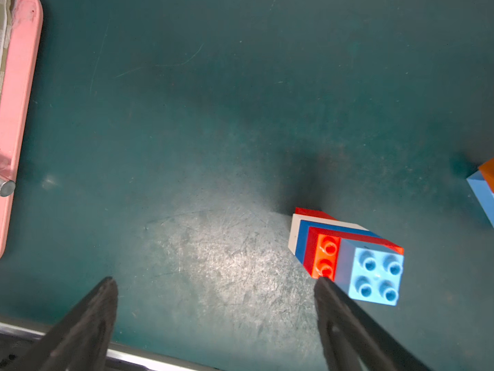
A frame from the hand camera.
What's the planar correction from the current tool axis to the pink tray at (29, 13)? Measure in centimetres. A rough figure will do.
left: 20 cm and up: 11 cm
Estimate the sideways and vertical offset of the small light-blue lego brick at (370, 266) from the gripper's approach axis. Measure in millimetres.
right: 100 mm and down: 34 mm
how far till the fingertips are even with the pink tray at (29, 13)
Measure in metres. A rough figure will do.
0.23 m
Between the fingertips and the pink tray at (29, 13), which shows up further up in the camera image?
the pink tray at (29, 13)
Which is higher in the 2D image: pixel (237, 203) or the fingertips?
pixel (237, 203)
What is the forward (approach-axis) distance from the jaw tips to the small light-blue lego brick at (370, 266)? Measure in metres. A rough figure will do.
0.04 m
